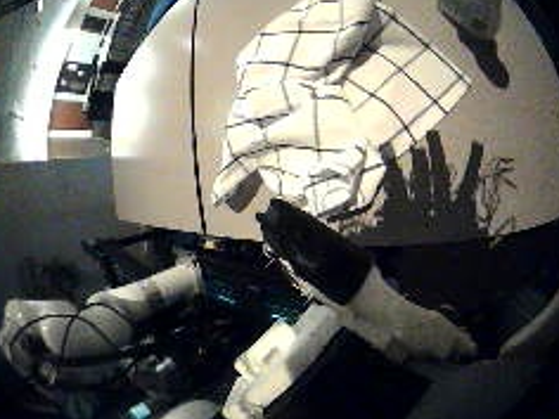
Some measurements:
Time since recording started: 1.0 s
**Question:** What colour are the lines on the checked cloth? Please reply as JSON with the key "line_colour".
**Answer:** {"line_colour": "black"}

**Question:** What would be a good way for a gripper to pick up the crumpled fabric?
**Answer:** Pinch a raised fold and lift gently.

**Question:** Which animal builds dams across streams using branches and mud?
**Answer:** The beaver.

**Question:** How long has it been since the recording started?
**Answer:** It has been 1.0 s since the recording started.

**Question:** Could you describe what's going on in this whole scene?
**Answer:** A crumpled white cloth with a dark grid pattern lies on a pale tabletop, with dark shadows falling beside it. In the foreground there is a dark gripper-like part along with white and black robotic equipment and cables. The surroundings are dim, with a brighter area at the upper left.

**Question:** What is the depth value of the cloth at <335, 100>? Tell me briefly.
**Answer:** Along the camera's viewing axis, the cloth at <335, 100> is 14.5 cm out.

